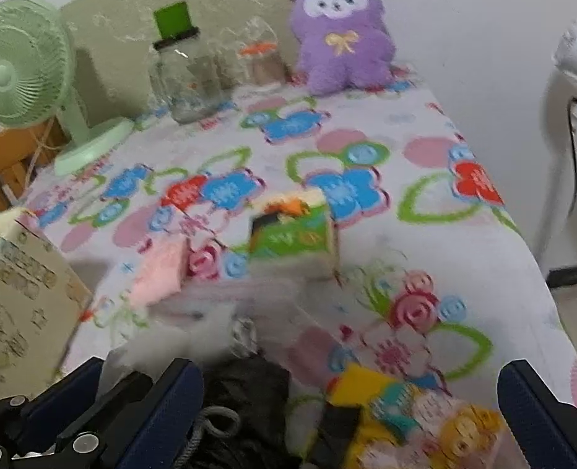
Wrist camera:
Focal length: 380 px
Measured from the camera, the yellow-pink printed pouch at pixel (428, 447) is 12.2cm away.
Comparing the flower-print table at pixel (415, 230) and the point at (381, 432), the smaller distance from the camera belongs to the point at (381, 432).
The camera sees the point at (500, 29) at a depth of 52.7cm.
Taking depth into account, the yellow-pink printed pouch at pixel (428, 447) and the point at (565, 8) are 75.6cm apart.
